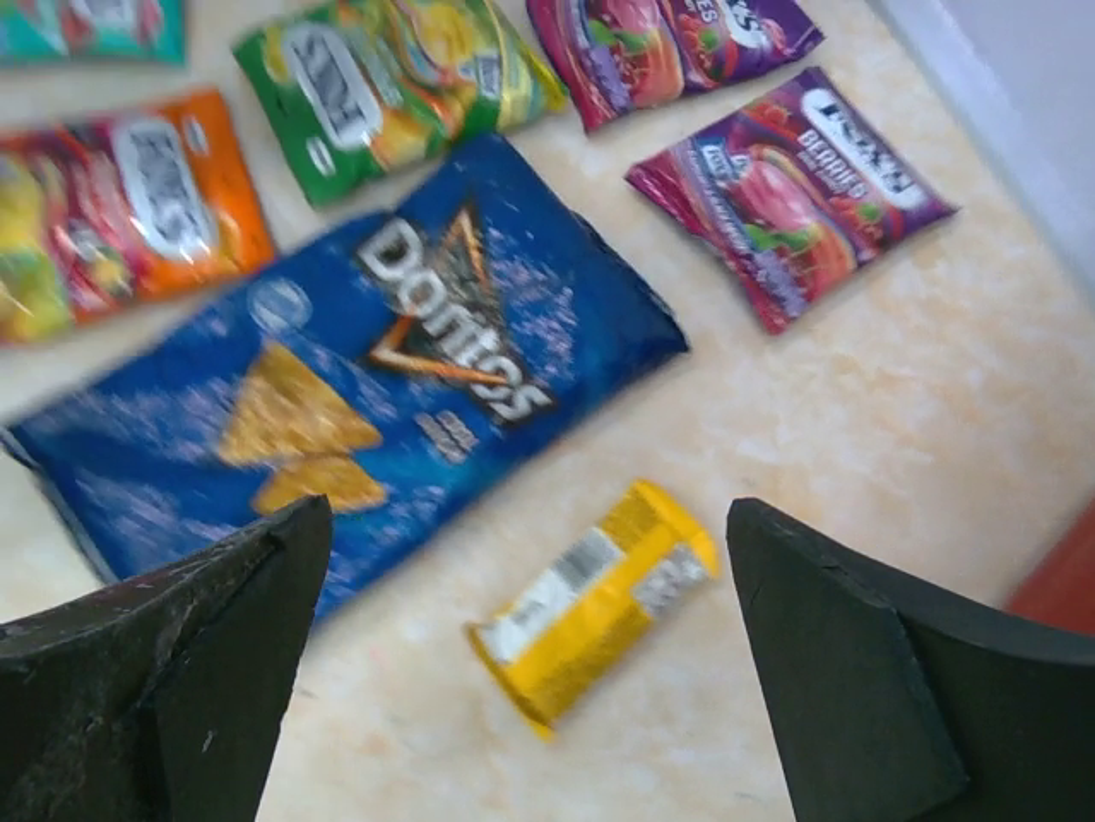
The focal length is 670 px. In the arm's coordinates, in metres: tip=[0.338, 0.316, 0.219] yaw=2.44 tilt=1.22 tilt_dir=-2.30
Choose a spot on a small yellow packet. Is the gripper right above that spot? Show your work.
Small yellow packet: pixel (594, 603)
Where the gripper would land: (501, 592)
Error right in the picture ≈ 0.043 m
Error up in the picture ≈ -0.006 m
Picture right, in the arm's axes = (cos(yaw), sin(yaw)) = (cos(2.44), sin(2.44)) = (-0.764, 0.645)
Picture up, in the arm's axes = (-sin(yaw), cos(yaw)) = (-0.645, -0.764)
Move = error right × picture right + error up × picture up = 0.043 × (-0.764, 0.645) + (-0.006) × (-0.645, -0.764) = (-0.029, 0.032) m
Target = tip + move = (0.338, 0.316) + (-0.029, 0.032) = (0.309, 0.348) m
Distance to move = √((-0.029)² + 0.032²) = 0.043 m
Lined up (within 0.02 m)? 0.043 ≥ 0.02, so no
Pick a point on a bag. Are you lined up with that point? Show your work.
Bag: pixel (404, 358)
Where the gripper would land: (501, 592)
Error right in the picture ≈ -0.054 m
Error up in the picture ≈ 0.115 m
Picture right, in the arm's axes = (cos(yaw), sin(yaw)) = (cos(2.44), sin(2.44)) = (-0.764, 0.645)
Picture up, in the arm's axes = (-sin(yaw), cos(yaw)) = (-0.645, -0.764)
Move = error right × picture right + error up × picture up = -0.054 × (-0.764, 0.645) + 0.115 × (-0.645, -0.764) = (-0.033, -0.123) m
Target = tip + move = (0.338, 0.316) + (-0.033, -0.123) = (0.305, 0.193) m
Distance to move = √((-0.033)² + (-0.123)²) = 0.127 m
Lined up (within 0.02 m)? 0.127 ≥ 0.02, so no
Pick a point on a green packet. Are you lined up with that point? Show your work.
Green packet: pixel (370, 86)
Where the gripper would land: (501, 592)
Error right in the picture ≈ -0.084 m
Error up in the picture ≈ 0.280 m
Picture right, in the arm's axes = (cos(yaw), sin(yaw)) = (cos(2.44), sin(2.44)) = (-0.764, 0.645)
Picture up, in the arm's axes = (-sin(yaw), cos(yaw)) = (-0.645, -0.764)
Move = error right × picture right + error up × picture up = -0.084 × (-0.764, 0.645) + 0.280 × (-0.645, -0.764) = (-0.116, -0.268) m
Target = tip + move = (0.338, 0.316) + (-0.116, -0.268) = (0.222, 0.048) m
Distance to move = √((-0.116)² + (-0.268)²) = 0.292 m
Lined up (within 0.02 m)? 0.292 ≥ 0.02, so no
